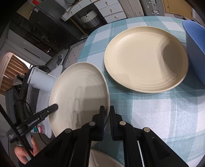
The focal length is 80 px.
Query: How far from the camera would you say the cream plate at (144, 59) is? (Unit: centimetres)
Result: 15.1 cm
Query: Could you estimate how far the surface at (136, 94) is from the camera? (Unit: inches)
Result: 5.4 in
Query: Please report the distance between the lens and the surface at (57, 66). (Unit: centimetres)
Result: 138.1 cm
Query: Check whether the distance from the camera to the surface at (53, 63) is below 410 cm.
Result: yes
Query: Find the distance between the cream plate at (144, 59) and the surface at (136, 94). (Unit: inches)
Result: 3.3 in
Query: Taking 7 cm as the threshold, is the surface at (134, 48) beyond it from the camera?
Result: yes
